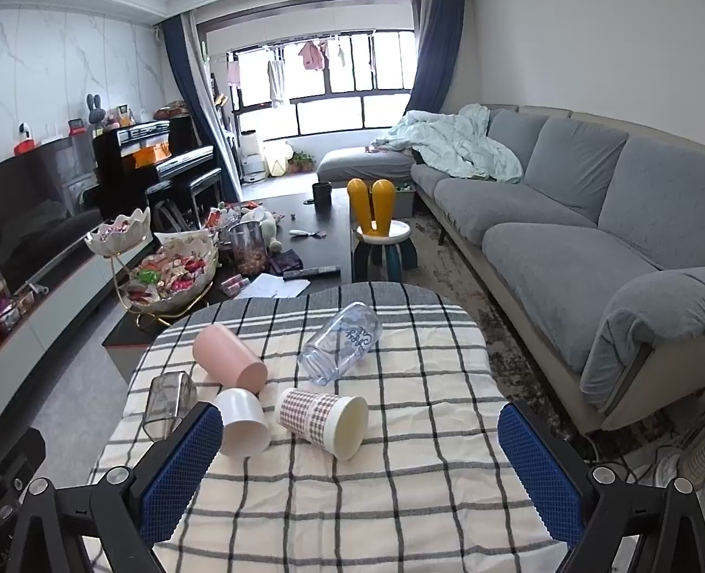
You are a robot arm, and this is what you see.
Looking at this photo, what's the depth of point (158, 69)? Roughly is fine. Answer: It's 2.60 metres away.
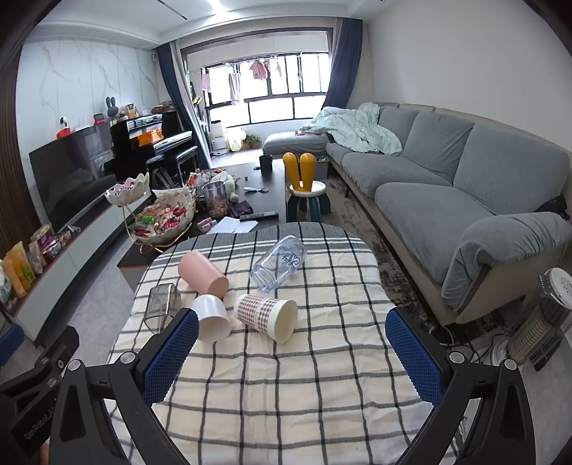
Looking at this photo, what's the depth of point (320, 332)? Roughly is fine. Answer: It's 0.35 metres away.
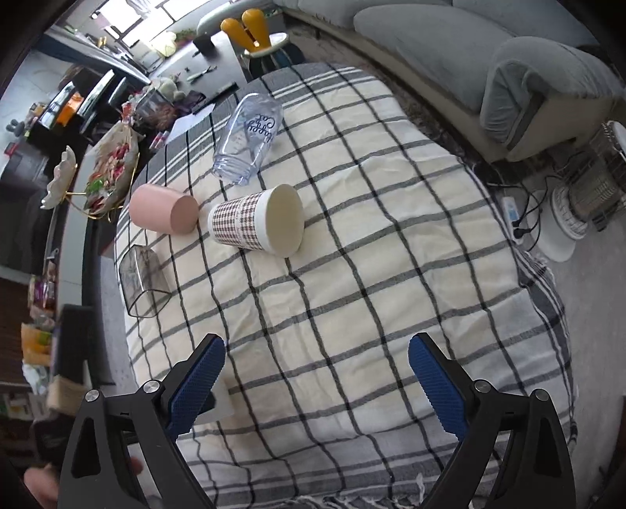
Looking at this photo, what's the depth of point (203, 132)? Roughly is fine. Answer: It's 0.36 metres away.
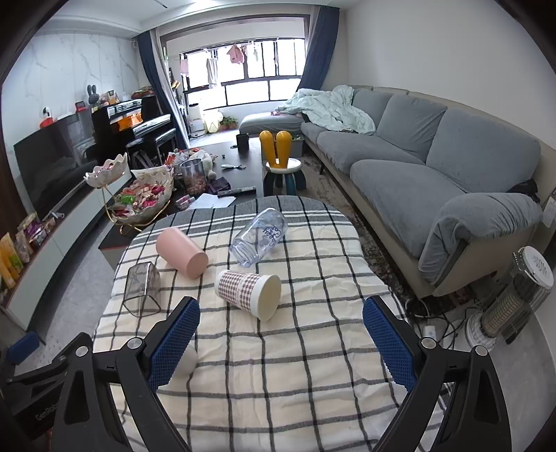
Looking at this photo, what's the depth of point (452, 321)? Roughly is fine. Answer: It's 0.69 metres away.
